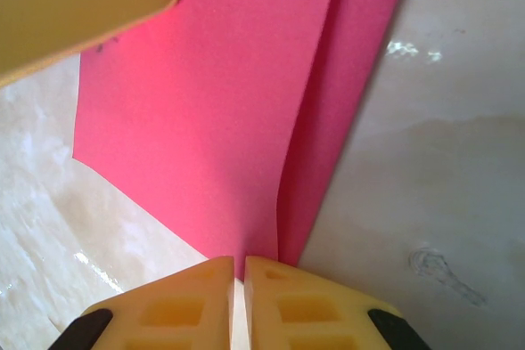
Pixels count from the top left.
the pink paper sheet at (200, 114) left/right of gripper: left
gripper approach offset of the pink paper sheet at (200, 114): 1.6 cm
